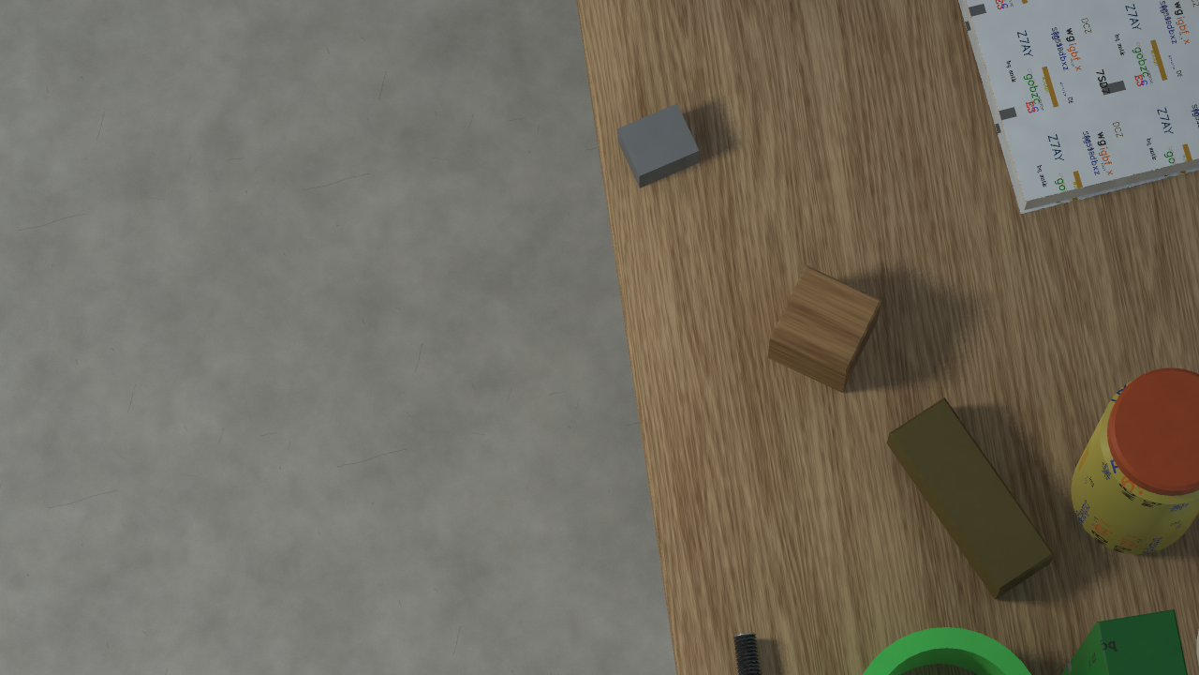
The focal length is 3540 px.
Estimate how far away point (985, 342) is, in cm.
184.4
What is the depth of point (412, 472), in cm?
274.2
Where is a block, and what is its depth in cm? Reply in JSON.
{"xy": [969, 498], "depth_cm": 179.8}
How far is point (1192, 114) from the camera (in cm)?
184.9
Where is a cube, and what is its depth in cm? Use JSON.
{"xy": [823, 328], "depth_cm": 180.3}
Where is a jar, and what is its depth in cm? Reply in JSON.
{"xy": [1142, 465], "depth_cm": 167.3}
